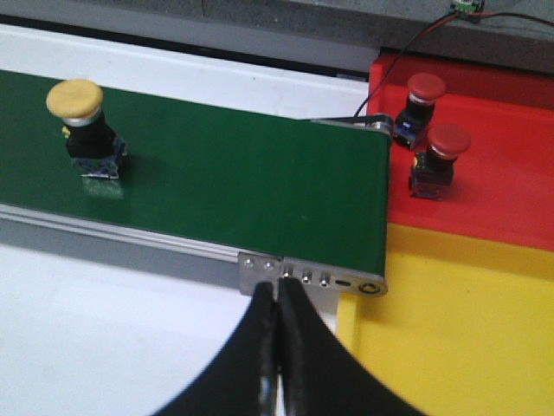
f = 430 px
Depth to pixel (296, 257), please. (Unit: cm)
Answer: 31.9
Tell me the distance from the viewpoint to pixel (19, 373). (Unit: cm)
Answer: 32.9
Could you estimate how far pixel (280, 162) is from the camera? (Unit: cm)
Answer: 37.6
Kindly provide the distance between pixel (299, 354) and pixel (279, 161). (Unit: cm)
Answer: 30.4
